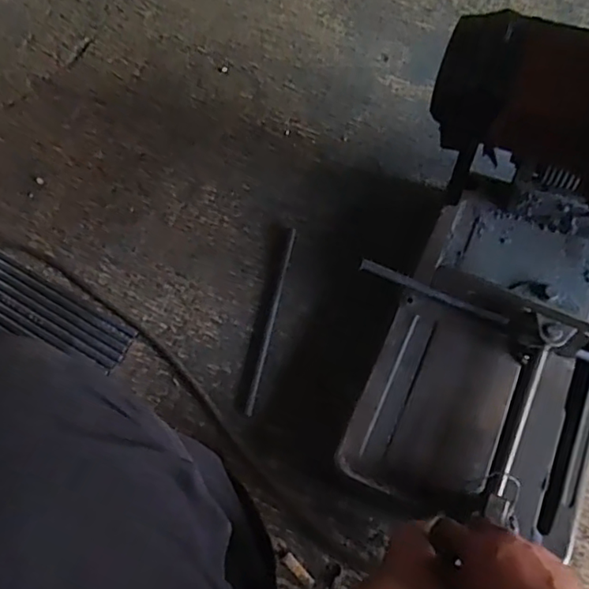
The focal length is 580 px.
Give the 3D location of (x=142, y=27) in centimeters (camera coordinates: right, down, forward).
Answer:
(-26.6, -46.7, 101.9)

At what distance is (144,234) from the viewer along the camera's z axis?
0.84 meters

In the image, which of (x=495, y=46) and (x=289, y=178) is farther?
(x=289, y=178)

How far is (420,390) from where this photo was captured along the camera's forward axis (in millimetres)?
658

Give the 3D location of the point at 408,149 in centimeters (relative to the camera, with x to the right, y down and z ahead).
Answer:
(17.2, -21.8, 87.9)

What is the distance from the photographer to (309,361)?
28.72 inches

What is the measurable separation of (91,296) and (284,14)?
0.61 m

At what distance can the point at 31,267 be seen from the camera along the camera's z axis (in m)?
0.80

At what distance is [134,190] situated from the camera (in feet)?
2.84

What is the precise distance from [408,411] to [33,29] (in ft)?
2.99

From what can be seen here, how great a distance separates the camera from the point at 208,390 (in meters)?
0.73

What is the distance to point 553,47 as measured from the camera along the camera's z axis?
0.44 metres

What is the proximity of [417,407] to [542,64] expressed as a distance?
367 millimetres

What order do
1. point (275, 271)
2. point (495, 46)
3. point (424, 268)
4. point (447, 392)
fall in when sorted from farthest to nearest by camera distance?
1. point (275, 271)
2. point (424, 268)
3. point (447, 392)
4. point (495, 46)

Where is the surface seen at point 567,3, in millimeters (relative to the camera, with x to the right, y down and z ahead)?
(480, -512, 1026)

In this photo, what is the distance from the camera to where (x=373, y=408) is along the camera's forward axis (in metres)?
0.65

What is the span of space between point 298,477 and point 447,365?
8.48 inches

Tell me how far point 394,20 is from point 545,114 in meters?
0.65

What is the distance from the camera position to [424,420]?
2.101ft

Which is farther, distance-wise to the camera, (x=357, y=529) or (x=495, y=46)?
(x=357, y=529)

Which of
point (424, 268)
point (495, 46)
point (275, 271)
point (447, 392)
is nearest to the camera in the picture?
point (495, 46)

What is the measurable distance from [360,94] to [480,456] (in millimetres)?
597
